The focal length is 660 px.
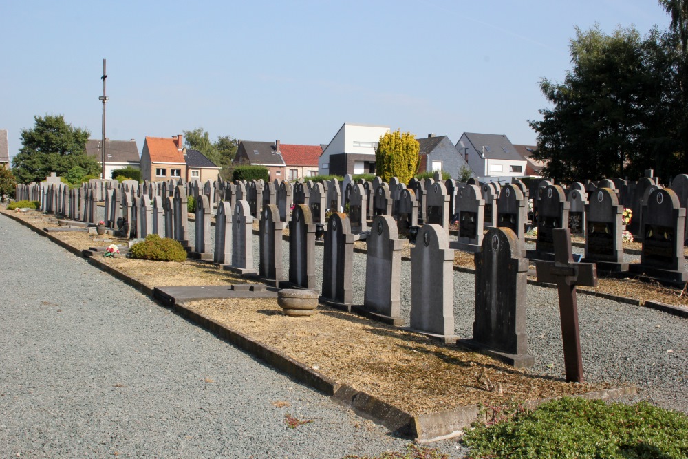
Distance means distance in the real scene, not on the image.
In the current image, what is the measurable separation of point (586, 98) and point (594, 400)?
37.4m

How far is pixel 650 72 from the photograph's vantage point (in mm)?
36094

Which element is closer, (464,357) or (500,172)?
(464,357)

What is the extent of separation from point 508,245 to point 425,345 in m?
1.43

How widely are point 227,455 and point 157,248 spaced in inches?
426

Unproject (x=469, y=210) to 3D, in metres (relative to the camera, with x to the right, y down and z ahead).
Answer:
(3.24, -0.48, 17.06)

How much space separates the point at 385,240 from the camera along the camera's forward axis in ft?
28.3

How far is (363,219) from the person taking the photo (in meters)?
21.7

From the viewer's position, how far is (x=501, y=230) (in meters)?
6.83

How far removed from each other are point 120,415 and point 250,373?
1460mm

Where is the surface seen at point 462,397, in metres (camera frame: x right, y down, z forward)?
(0.95, 1.35, 5.31)

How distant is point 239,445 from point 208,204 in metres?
11.2

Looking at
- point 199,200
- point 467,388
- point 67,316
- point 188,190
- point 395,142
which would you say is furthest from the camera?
point 395,142

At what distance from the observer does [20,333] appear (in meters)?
8.02

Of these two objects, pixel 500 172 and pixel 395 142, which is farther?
pixel 500 172

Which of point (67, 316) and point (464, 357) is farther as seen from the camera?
point (67, 316)

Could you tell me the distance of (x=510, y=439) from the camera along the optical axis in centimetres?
444

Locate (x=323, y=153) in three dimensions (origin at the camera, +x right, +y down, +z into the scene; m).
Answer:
(-2.30, -8.56, 74.69)

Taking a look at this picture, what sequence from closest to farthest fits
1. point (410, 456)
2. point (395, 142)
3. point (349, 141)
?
point (410, 456)
point (395, 142)
point (349, 141)

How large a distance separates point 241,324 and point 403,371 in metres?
2.69

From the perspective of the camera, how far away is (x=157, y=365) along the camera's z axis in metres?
6.59

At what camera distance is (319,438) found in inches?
185

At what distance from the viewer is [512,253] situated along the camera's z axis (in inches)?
262
